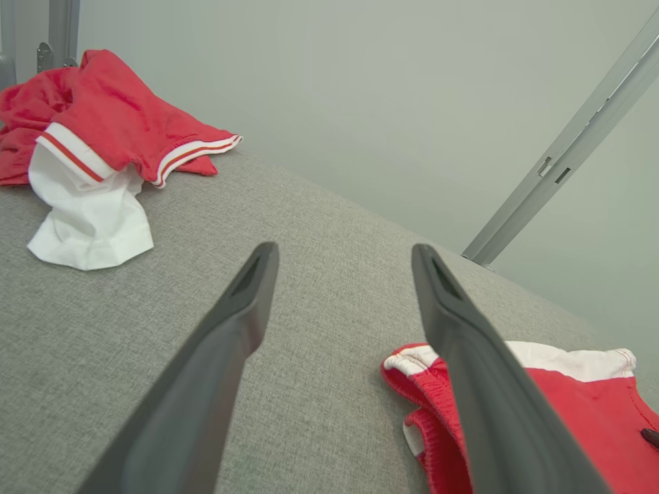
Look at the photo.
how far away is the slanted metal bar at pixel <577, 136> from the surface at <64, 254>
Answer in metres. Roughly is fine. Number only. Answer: 0.76
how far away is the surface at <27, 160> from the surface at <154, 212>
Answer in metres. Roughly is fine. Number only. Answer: 0.09
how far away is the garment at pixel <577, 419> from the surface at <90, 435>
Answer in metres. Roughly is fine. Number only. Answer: 0.34
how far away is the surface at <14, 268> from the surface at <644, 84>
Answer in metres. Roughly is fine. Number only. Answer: 0.85
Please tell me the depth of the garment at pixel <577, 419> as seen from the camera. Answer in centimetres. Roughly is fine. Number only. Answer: 27
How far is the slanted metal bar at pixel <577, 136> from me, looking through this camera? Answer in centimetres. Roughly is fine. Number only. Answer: 59
